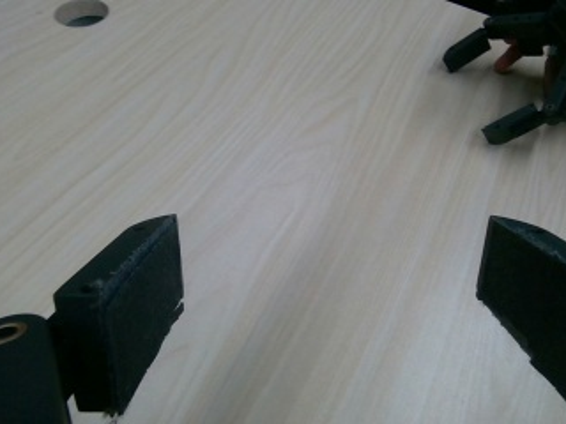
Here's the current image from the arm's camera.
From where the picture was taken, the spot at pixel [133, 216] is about 0.261 m away.
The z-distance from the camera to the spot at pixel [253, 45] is 0.369 m.
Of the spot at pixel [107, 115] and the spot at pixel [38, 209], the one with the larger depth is the spot at pixel [107, 115].
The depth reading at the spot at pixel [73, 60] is 0.343 m.
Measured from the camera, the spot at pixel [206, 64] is 0.350 m away.
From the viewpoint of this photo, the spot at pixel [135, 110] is 0.315 m away.
